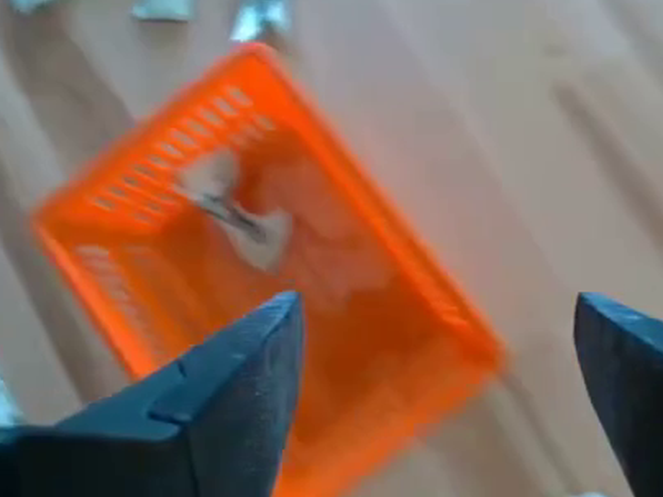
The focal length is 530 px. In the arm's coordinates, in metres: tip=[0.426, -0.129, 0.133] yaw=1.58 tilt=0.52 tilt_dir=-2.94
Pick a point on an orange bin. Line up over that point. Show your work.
Orange bin: pixel (404, 348)
Spot straight below the gripper: (450, 307)
Gap right in the image: about -0.021 m
Gap up in the image: about -0.019 m
Image right, in the arm's axes = (cos(yaw), sin(yaw)) = (cos(1.58), sin(1.58)) = (-0.009, 1.000)
Image up, in the arm's axes = (-sin(yaw), cos(yaw)) = (-1.000, -0.009)
Move = gap right * image right + gap up * image up = -0.021 * (-0.009, 1.000) + (-0.019) * (-1.000, -0.009) = (0.019, -0.021) m
Target = tip + move = (0.426, -0.129) + (0.019, -0.021) = (0.445, -0.150) m
Distance to move = sqrt(0.019^2 + (-0.021)^2) = 0.028 m
Already lined up (within 0.02 m)? 0.028 >= 0.02, so no
